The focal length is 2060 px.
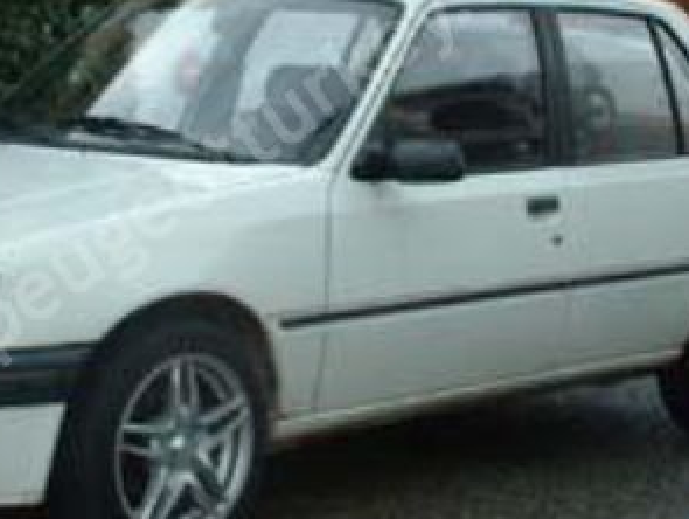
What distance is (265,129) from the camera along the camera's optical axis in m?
6.46

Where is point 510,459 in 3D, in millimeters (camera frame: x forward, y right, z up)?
(7630, 604, -729)

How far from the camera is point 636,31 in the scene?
7.82 metres

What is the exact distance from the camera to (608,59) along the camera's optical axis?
7.58 m

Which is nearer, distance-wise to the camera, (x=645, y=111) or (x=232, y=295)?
(x=232, y=295)

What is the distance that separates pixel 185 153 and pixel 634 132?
6.49 ft

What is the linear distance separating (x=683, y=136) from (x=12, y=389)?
3.38 metres

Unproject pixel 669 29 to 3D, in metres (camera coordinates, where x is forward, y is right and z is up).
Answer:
(7.98, 1.24, 0.88)

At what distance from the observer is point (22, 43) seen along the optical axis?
29.2 ft

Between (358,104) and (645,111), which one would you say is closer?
(358,104)

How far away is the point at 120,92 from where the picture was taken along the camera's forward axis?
269 inches

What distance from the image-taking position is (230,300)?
592cm

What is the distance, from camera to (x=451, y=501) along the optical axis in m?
6.91

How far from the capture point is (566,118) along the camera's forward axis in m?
7.24

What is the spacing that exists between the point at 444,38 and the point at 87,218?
5.80 feet

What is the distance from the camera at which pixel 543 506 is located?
6.88 m

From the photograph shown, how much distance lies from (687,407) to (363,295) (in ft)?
6.81

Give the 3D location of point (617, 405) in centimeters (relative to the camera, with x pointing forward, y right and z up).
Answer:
(886, 115, -62)

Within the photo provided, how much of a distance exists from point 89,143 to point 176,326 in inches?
41.3

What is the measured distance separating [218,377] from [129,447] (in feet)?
1.16
